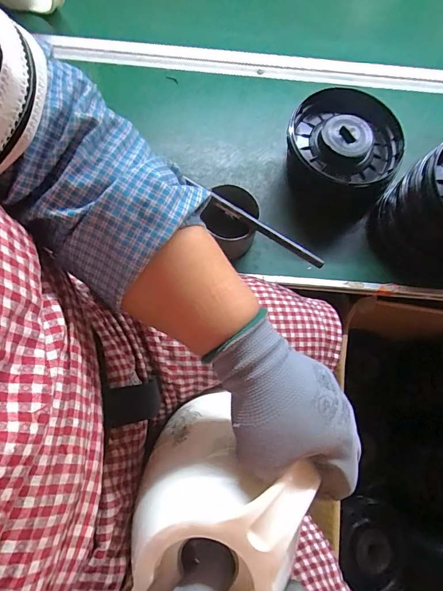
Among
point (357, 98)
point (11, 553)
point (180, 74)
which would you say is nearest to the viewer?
point (11, 553)

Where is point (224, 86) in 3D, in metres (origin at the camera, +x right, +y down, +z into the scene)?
(0.004, -0.305, 0.532)

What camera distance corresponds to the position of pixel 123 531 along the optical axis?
11.05 inches

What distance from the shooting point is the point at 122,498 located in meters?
0.278

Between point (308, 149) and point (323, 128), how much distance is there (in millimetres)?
34

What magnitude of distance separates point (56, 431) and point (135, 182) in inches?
6.13

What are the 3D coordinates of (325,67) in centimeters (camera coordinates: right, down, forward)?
(15.2, -33.2, 53.2)

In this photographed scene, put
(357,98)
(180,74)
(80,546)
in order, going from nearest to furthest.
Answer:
1. (80,546)
2. (357,98)
3. (180,74)

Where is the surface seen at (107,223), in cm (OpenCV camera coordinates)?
(-7.1, -4.4, 22.6)

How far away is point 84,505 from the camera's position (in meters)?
0.224

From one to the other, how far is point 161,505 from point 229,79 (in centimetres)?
54.1

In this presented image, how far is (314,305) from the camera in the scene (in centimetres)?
43.5

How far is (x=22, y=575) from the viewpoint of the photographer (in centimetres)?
17.6

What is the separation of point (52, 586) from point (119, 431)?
10.9 centimetres

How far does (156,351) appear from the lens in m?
0.355

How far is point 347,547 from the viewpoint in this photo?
57.0cm

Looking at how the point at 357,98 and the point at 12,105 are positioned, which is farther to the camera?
the point at 357,98

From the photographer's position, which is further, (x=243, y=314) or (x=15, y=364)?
(x=243, y=314)

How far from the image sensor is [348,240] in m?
0.478

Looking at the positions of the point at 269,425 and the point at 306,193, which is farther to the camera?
the point at 306,193

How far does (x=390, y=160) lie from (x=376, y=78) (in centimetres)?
18.0

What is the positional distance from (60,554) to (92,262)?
17.1cm

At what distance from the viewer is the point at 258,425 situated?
0.233 metres
